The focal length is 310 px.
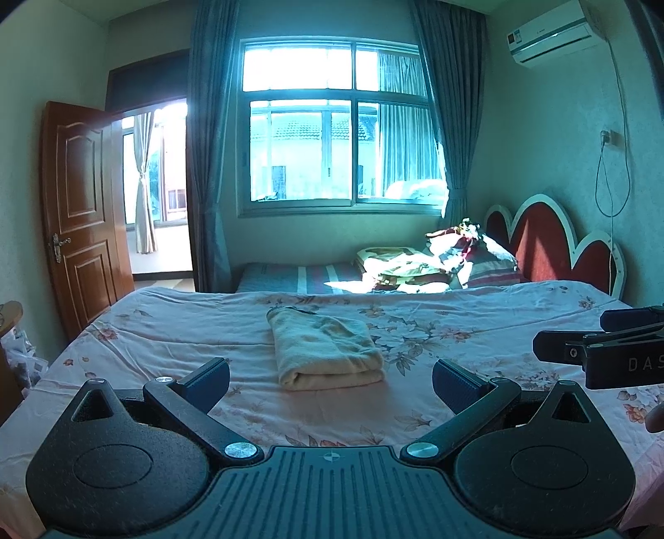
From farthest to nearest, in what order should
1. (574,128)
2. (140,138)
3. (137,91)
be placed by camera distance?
(140,138)
(137,91)
(574,128)

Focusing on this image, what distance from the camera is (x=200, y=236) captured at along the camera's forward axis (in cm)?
214.0

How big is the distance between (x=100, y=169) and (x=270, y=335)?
228.2 cm

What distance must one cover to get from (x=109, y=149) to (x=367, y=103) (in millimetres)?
2202

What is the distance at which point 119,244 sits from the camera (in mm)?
2243

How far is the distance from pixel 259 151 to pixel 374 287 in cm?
143.3

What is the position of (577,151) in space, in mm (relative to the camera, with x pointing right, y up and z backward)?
(1502, 835, -1313)

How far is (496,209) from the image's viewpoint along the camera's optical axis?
2250mm

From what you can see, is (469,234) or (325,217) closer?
(469,234)

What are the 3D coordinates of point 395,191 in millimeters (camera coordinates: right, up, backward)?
(535, 806, -2500)

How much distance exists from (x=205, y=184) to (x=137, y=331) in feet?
5.336

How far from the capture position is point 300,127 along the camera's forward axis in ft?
7.381

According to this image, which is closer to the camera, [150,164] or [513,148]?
[513,148]

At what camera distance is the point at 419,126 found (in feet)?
7.514

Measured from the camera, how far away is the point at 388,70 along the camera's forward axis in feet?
6.922

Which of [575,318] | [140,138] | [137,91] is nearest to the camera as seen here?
[575,318]

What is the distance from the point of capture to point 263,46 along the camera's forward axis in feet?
6.325

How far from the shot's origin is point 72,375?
464 millimetres

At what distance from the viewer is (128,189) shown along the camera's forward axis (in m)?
3.427

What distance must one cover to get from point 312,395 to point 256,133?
7.427ft

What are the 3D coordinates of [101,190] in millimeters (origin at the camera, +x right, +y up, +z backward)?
(-1858, 778, -1905)

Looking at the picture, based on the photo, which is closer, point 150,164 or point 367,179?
point 367,179

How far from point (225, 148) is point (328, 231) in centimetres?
104.3
